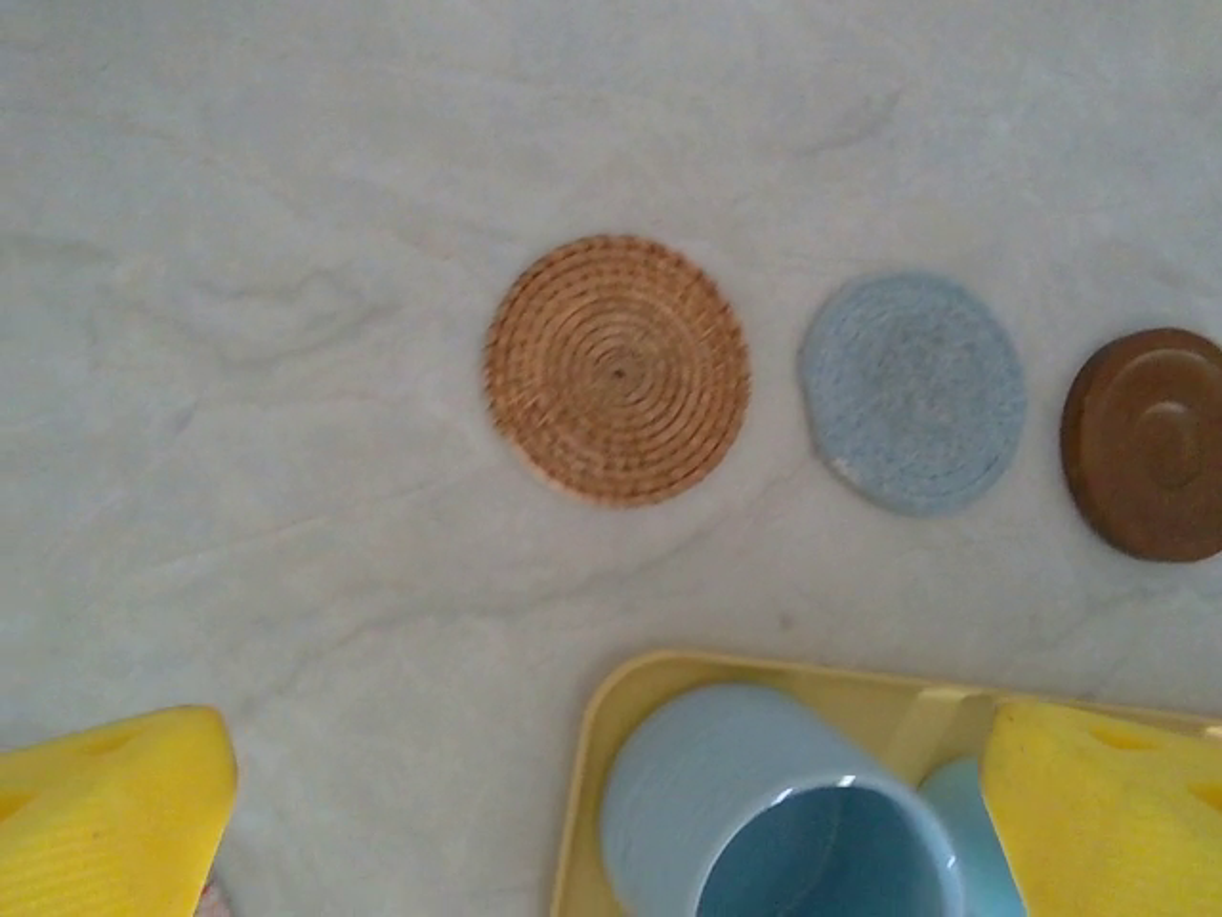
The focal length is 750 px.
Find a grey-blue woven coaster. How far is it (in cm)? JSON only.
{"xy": [909, 363], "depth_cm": 32.2}
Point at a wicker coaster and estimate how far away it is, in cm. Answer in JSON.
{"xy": [617, 377], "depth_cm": 29.7}
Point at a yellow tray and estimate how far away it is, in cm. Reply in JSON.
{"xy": [913, 725], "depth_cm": 31.7}
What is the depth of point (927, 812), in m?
0.223
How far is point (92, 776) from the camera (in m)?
0.071
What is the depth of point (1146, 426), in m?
0.345
